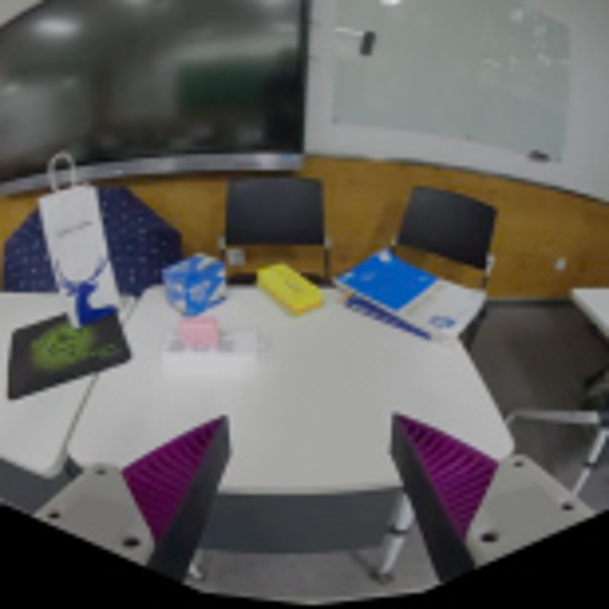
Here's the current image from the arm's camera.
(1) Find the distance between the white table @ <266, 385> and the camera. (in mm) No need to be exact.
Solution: 563 mm
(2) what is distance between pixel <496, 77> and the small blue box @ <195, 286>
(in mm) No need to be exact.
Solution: 1825 mm
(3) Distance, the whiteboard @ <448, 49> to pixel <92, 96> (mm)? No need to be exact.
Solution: 1776 mm
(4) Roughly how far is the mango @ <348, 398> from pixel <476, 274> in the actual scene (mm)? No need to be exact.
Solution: Not in view
